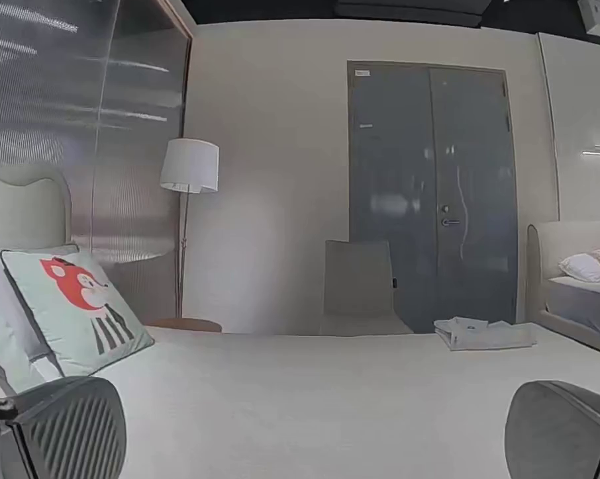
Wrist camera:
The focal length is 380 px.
- Pixel <126, 83> and pixel <212, 66>: how much farther off is the second one? Report lengths in cm. Round it. Write numbers in words.
- ninety-three centimetres
- When you look at this photo, can you tell me which of the two, pixel <214, 34> or pixel <386, 253>, is positioned farther away from the camera that took it?
- pixel <214, 34>
- Need to know the nearer one: pixel <419, 95> or pixel <530, 343>.
- pixel <530, 343>
